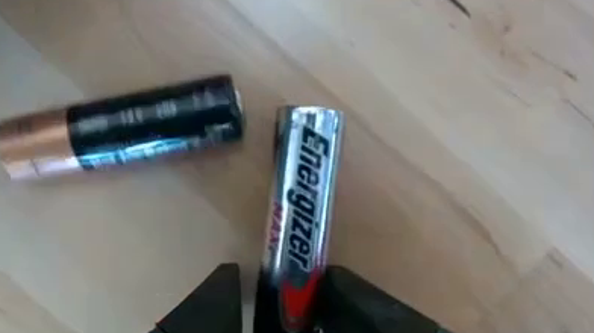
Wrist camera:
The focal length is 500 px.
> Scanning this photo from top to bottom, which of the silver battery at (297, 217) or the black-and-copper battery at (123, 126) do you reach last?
the silver battery
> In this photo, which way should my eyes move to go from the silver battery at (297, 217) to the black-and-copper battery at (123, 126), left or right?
left
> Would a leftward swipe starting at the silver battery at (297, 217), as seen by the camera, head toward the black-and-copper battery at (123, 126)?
yes
